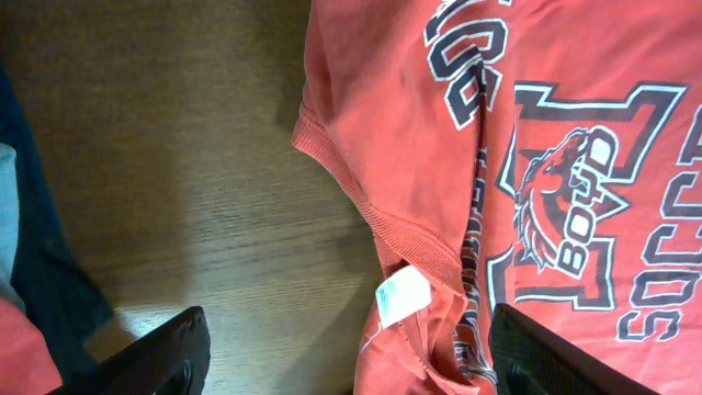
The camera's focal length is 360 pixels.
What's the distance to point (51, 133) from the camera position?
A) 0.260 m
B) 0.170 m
B

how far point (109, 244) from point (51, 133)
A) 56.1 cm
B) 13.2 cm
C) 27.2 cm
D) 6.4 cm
D

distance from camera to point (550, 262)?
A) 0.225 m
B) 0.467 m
A

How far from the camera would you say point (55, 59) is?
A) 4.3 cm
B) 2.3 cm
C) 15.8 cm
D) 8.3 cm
C

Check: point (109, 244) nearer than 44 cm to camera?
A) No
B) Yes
B

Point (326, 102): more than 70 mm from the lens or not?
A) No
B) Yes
B

